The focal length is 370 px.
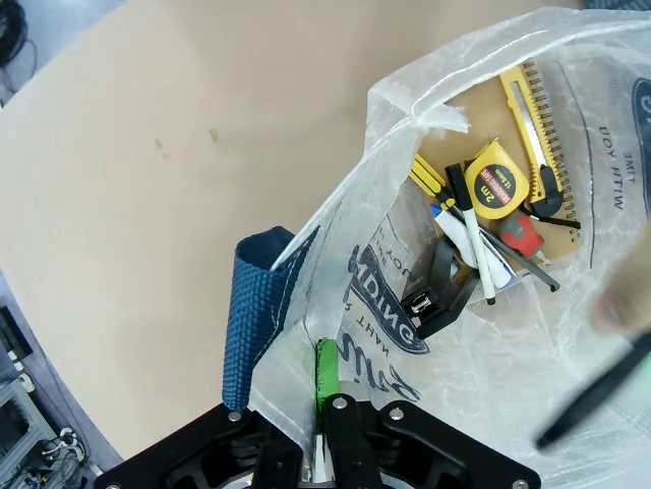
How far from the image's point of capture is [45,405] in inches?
61.17

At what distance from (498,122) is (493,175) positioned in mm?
55

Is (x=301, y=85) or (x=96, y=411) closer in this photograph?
(x=301, y=85)

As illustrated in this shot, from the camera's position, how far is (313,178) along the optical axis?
33.8 cm

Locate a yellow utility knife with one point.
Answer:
(534, 112)

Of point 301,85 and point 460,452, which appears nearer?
point 460,452

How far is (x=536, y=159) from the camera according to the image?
28.1 centimetres

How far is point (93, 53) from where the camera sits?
1.003ft

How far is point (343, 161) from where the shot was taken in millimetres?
333

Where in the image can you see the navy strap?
(249, 306)

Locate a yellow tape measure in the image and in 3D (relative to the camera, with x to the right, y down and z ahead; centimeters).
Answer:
[493,183], at (14.3, -5.6, 28.7)

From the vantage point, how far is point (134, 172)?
0.34 metres

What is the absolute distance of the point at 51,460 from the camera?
144.8cm

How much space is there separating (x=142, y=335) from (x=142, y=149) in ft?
0.69

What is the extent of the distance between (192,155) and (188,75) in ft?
0.26

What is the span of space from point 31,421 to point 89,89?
214.2cm

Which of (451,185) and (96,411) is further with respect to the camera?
(96,411)

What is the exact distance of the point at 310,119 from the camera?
32.4 cm

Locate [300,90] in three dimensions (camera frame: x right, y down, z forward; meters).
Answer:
(-0.023, -0.146, 0.317)

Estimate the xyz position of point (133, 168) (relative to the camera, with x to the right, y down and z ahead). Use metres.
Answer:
(-0.197, -0.083, 0.339)
